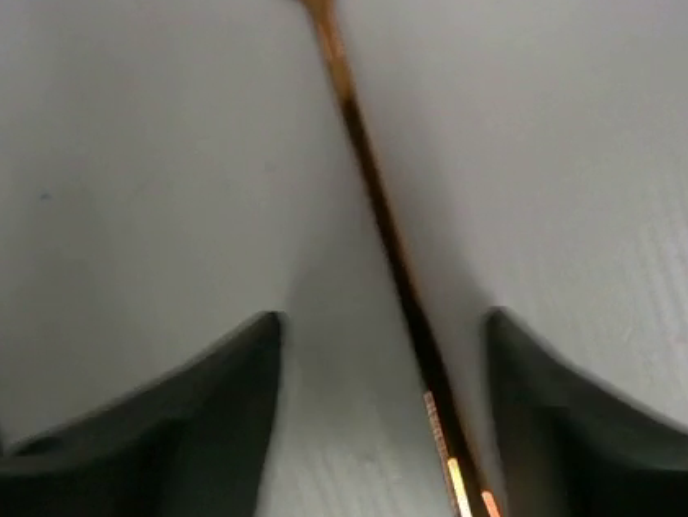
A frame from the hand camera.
<question>which of the surface at (90, 59) and the surface at (628, 100) does the camera see from farther away</question>
<answer>Comparing how far the surface at (90, 59) and the surface at (628, 100) are from the camera, the farther is the surface at (90, 59).</answer>
<question>How far is the surface at (221, 328) from me, looking through this camera, in centimetres? Roughly is fine.</question>
<answer>The depth at the surface at (221, 328) is 16 centimeters.</answer>
<question>Give me the depth of the surface at (265, 115). Report lengths in centimetres. Roughly is fine.</question>
<answer>The camera is separated from the surface at (265, 115) by 16 centimeters.</answer>
